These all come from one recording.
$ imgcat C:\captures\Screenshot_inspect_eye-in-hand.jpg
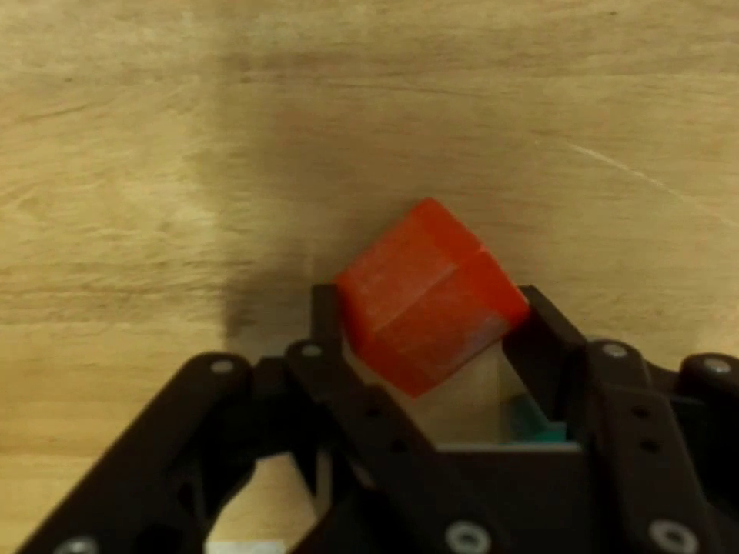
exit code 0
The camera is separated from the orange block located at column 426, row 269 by 0.146 meters.
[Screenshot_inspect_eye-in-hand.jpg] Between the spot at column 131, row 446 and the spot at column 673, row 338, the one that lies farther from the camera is the spot at column 673, row 338.
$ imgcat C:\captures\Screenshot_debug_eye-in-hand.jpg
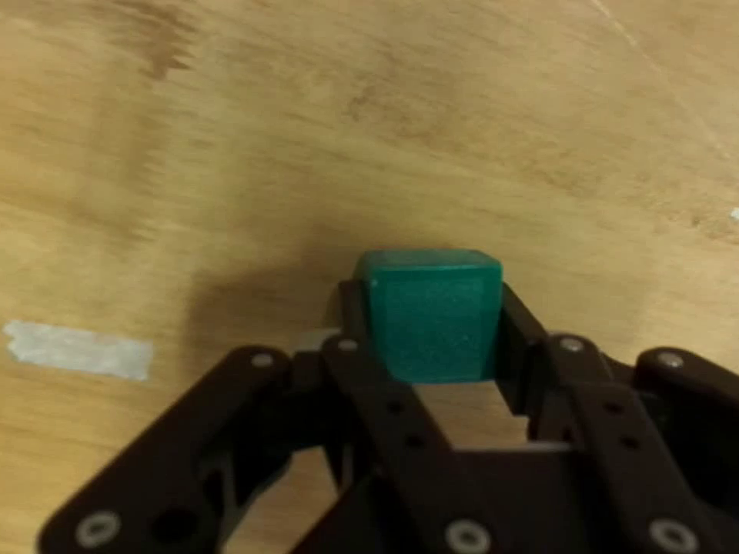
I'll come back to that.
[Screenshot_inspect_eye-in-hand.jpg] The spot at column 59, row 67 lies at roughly 0.158 meters from the camera.
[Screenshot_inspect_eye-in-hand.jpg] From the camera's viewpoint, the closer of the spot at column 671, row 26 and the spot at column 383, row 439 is the spot at column 383, row 439.
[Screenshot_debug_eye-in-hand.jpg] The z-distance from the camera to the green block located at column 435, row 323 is 0.149 meters.
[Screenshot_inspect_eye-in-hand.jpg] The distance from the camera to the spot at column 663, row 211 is 0.171 meters.
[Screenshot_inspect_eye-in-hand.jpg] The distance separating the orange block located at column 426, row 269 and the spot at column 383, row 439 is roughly 0.065 meters.
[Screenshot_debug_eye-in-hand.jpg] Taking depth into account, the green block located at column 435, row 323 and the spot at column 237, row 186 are 0.067 meters apart.
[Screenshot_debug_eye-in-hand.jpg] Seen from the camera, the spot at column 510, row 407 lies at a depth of 0.148 meters.
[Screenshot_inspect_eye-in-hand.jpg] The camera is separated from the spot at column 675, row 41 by 0.162 meters.
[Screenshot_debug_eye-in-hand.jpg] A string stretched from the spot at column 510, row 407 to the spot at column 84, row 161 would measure 0.132 meters.
